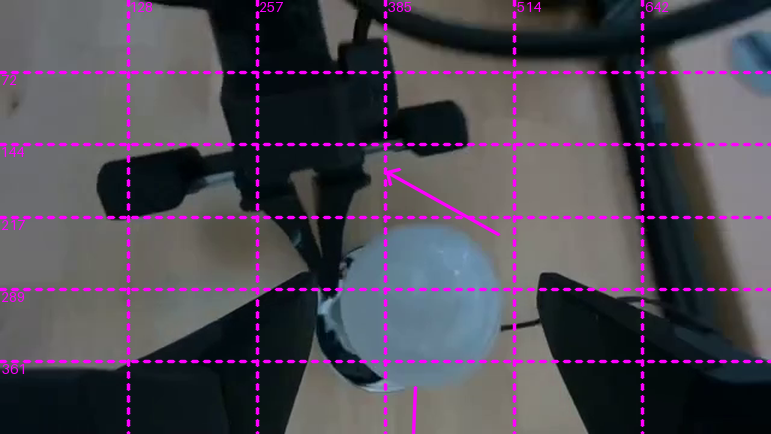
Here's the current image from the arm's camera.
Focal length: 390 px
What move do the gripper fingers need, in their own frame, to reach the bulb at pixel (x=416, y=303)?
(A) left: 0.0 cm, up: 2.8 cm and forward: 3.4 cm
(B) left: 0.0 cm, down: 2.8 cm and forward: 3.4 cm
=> B
